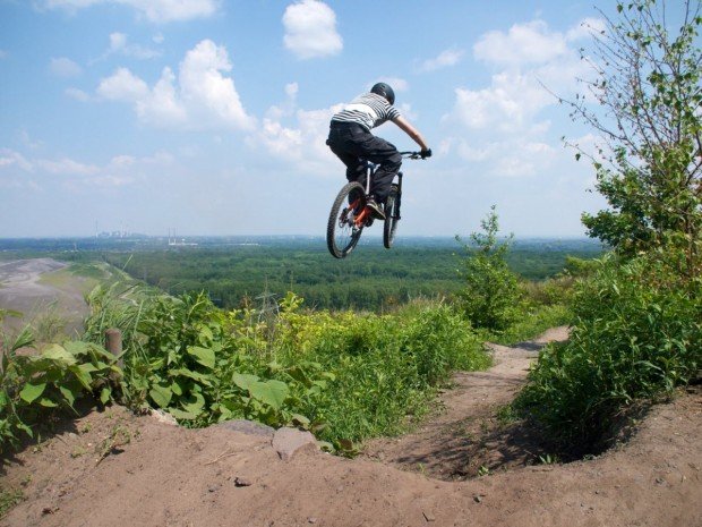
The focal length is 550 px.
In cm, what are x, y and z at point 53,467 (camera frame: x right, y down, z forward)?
(-173, 118, 321)

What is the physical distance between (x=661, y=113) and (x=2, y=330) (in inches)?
209

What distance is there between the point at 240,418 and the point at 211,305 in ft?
2.90

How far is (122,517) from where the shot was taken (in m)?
2.81

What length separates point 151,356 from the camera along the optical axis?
3.93 meters

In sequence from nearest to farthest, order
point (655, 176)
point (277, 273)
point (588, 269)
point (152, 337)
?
1. point (152, 337)
2. point (655, 176)
3. point (277, 273)
4. point (588, 269)

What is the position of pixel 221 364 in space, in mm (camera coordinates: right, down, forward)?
(-978, 760, 4164)

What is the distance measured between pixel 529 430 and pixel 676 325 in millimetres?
1373

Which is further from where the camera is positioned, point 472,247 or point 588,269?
point 588,269

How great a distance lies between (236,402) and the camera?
13.4ft

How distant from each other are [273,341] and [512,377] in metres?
3.04

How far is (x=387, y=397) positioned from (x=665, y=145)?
3605mm

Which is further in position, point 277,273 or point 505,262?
point 505,262

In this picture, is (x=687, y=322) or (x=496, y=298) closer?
(x=687, y=322)

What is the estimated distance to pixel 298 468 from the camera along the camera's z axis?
3076mm

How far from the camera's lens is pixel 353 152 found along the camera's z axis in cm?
534

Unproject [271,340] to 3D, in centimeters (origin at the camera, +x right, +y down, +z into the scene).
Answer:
(-97, 94, 674)

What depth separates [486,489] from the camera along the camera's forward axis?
8.92ft

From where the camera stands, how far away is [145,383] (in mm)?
3703

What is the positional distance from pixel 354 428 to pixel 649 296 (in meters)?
2.81

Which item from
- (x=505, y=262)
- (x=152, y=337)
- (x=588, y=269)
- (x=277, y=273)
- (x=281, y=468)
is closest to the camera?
(x=281, y=468)

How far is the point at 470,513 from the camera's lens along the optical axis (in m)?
2.54

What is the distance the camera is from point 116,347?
362 centimetres
